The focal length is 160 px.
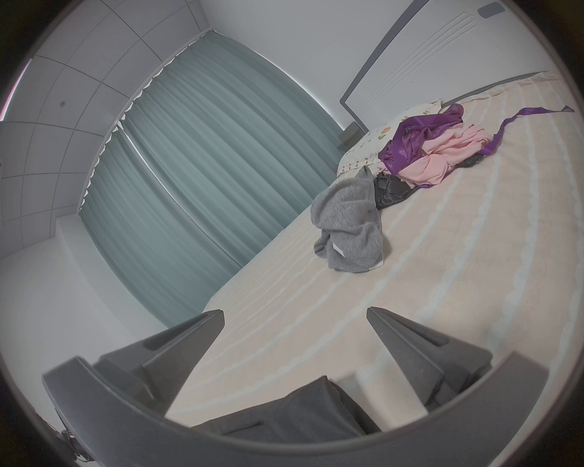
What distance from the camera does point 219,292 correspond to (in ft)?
3.81

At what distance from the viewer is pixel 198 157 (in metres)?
1.30

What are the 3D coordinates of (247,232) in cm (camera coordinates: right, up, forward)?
(-43.3, 1.4, 149.9)

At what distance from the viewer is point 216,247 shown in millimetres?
1504

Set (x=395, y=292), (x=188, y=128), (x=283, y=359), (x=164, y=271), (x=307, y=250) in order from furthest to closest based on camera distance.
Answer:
(x=164, y=271) → (x=188, y=128) → (x=307, y=250) → (x=283, y=359) → (x=395, y=292)

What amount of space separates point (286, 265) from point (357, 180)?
0.35 meters

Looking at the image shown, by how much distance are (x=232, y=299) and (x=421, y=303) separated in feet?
2.47

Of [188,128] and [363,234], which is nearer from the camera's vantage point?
[363,234]

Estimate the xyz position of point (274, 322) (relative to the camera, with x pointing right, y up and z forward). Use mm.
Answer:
(-38, -194, 318)

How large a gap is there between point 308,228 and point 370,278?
18.89 inches

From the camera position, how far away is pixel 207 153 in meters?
1.30

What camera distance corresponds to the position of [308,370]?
0.17 metres

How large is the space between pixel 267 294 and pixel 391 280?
1.200 ft

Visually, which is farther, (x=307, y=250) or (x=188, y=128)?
(x=188, y=128)

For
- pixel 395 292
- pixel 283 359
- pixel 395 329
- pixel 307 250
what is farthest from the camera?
pixel 307 250

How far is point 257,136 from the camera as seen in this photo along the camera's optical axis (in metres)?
1.31

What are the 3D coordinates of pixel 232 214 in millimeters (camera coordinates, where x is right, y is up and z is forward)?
(-569, 186, 1449)

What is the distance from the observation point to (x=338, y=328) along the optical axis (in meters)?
0.20

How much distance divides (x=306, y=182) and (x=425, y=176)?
1.26m

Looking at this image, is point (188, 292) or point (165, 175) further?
point (188, 292)

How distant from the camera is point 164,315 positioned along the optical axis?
1649 millimetres

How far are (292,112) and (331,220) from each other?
152.2 centimetres

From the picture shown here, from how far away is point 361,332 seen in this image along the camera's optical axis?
16.5 centimetres
